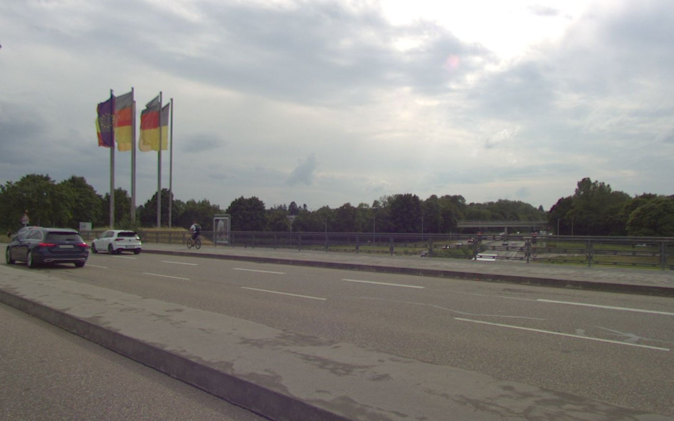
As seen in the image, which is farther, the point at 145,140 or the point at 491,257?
the point at 145,140

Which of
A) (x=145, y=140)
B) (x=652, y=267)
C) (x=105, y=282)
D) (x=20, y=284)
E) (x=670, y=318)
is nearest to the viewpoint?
(x=670, y=318)

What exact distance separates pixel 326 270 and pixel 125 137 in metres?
54.1

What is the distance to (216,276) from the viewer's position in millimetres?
15911

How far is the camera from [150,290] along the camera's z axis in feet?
37.5

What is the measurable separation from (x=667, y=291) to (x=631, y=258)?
4859 millimetres

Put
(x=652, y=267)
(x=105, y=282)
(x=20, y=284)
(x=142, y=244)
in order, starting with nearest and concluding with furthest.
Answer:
(x=20, y=284) → (x=105, y=282) → (x=652, y=267) → (x=142, y=244)

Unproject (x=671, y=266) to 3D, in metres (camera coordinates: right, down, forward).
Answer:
(10.71, 1.74, 15.78)

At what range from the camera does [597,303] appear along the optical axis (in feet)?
34.8

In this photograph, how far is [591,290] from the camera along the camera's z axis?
42.7 feet

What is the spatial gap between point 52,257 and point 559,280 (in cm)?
1559

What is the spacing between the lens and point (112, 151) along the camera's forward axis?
68.6 metres

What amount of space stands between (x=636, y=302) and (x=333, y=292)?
6777mm

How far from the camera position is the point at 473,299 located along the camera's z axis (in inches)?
429

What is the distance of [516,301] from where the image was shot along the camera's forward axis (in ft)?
34.6

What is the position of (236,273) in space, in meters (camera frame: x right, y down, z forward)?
(-3.58, 2.19, 17.04)

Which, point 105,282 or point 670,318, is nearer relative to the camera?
point 670,318

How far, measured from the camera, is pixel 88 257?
1613 centimetres

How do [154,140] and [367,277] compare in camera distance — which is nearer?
[367,277]

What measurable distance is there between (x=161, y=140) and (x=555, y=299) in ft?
219

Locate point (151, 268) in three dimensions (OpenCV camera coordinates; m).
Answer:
(-7.38, 2.26, 18.96)

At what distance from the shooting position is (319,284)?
13.7m

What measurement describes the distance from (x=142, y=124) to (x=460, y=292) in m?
62.1
